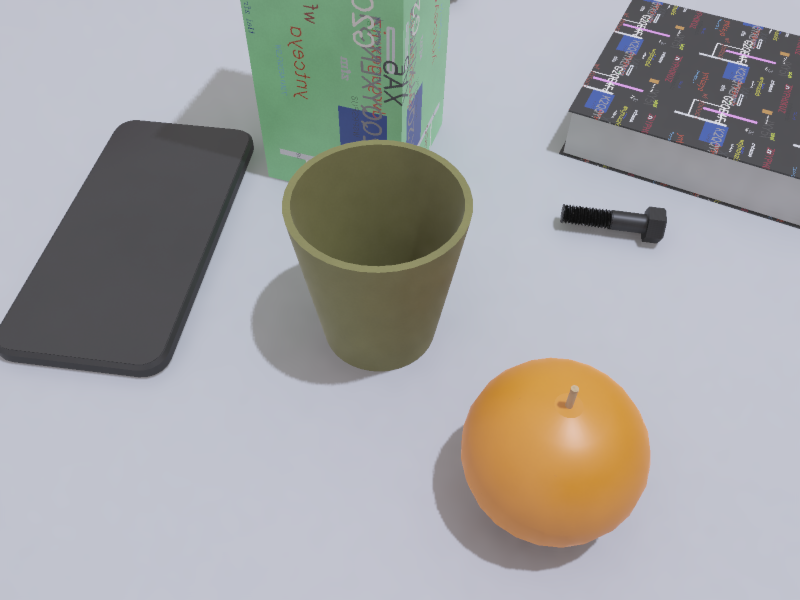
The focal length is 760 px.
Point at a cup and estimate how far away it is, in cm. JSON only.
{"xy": [378, 227], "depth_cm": 32.9}
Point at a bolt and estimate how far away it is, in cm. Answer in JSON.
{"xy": [620, 220], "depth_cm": 36.8}
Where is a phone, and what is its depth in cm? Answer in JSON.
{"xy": [129, 252], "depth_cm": 35.6}
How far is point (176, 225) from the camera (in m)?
0.37
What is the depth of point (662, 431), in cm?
30.8
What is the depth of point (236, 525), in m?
0.28
